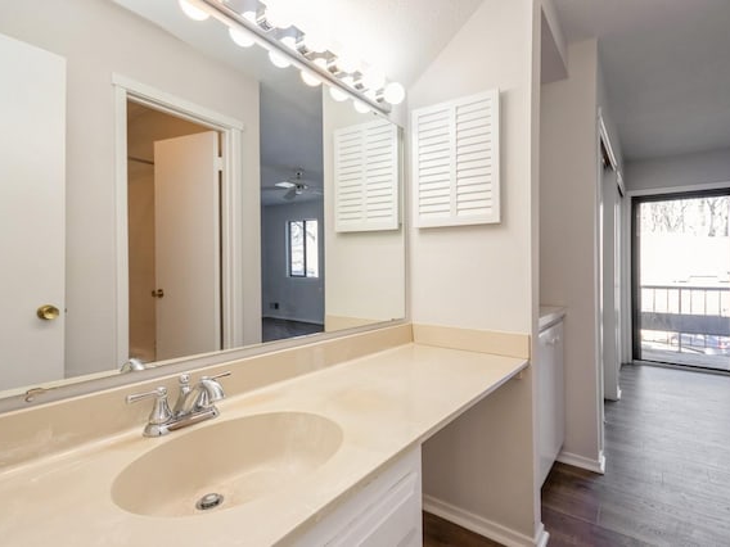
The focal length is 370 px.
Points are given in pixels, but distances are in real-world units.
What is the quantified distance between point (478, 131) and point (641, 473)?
6.80 ft

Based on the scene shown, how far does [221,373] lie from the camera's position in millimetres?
1035

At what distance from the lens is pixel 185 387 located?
908 millimetres

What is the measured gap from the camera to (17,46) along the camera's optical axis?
0.78 m

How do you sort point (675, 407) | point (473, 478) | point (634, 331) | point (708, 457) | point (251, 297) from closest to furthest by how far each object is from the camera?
point (251, 297) → point (473, 478) → point (708, 457) → point (675, 407) → point (634, 331)

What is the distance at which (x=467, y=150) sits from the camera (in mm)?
1527

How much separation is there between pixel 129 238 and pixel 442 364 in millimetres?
1094

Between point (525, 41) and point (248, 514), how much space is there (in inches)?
67.5

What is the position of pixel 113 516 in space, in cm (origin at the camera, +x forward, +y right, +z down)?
(57, -38, 37)

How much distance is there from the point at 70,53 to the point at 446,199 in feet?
4.21

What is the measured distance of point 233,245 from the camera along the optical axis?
1211 mm

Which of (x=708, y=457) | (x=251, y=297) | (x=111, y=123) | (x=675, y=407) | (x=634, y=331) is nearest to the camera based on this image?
(x=111, y=123)

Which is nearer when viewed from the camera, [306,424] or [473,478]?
[306,424]

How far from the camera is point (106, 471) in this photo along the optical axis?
69 cm

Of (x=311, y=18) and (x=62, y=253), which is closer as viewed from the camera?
(x=62, y=253)

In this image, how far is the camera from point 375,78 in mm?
1539

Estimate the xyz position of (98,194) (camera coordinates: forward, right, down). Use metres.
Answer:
(0.91, -0.64, -0.19)

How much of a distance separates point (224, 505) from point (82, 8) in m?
1.18

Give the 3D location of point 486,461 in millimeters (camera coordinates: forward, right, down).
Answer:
(1520, 513, 792)

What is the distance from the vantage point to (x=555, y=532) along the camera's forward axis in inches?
61.5

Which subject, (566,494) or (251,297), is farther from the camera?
(566,494)

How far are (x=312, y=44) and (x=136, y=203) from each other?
835 mm

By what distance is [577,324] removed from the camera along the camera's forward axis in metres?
2.11
